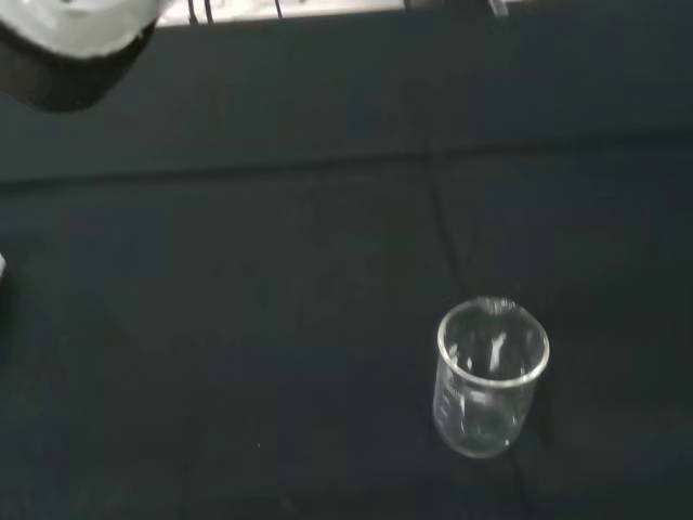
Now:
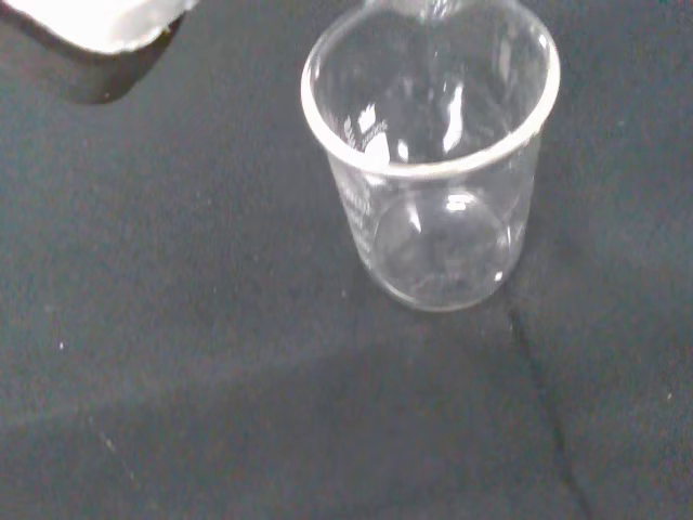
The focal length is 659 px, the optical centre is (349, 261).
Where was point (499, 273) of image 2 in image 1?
[507, 441]
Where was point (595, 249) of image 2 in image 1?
[556, 437]
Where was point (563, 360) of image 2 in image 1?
[535, 493]
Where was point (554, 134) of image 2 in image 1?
hidden
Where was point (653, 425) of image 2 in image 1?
out of view
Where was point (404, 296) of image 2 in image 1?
[455, 445]
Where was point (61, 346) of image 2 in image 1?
[261, 443]
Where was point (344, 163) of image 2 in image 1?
[453, 375]
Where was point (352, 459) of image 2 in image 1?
out of view
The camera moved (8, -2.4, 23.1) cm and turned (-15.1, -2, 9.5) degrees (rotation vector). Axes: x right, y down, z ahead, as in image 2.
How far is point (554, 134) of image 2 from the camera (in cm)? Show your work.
Same point in image 1: hidden, so can't triangulate
Depth ≈ 27.5 cm
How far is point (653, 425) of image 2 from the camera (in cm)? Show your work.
Same point in image 1: out of view, so can't triangulate
Depth ≈ 21.9 cm
